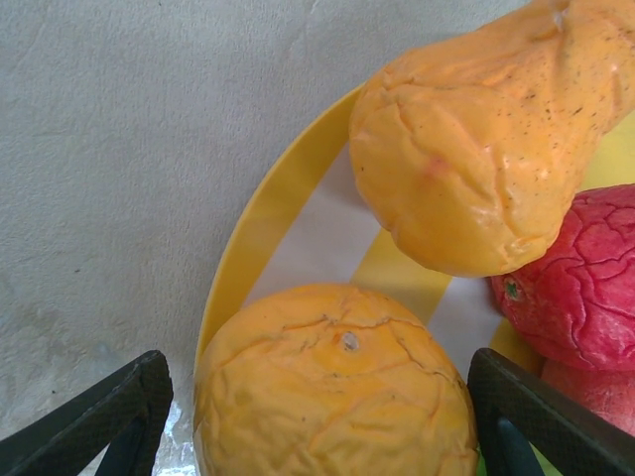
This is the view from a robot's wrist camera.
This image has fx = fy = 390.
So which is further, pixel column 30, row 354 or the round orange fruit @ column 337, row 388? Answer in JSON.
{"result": "pixel column 30, row 354"}
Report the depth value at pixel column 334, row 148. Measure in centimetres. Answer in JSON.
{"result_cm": 13}
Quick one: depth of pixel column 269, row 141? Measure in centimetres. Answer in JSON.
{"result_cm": 13}
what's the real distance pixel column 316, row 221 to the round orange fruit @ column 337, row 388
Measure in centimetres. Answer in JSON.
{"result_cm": 7}
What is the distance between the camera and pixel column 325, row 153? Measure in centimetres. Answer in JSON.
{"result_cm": 13}
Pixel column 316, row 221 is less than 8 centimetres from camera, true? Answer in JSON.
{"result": false}
